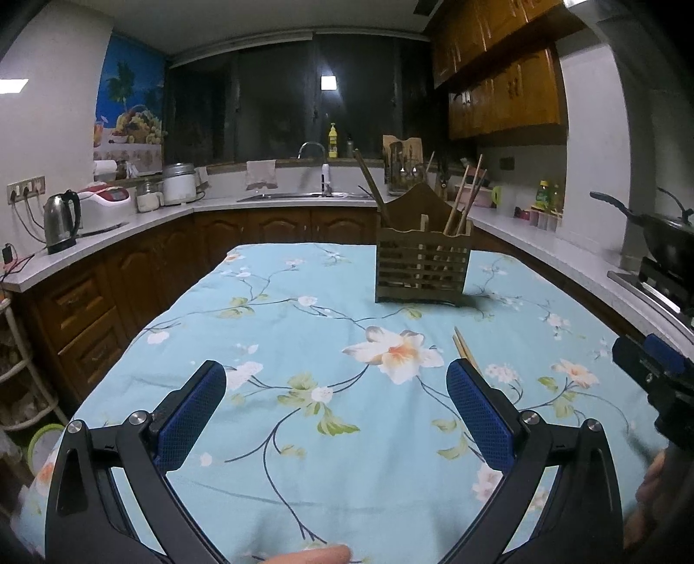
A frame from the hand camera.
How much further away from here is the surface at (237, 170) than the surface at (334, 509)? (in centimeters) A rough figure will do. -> 167 centimeters
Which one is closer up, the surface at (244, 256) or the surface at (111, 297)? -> the surface at (244, 256)
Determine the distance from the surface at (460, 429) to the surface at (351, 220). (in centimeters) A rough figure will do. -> 127 centimeters
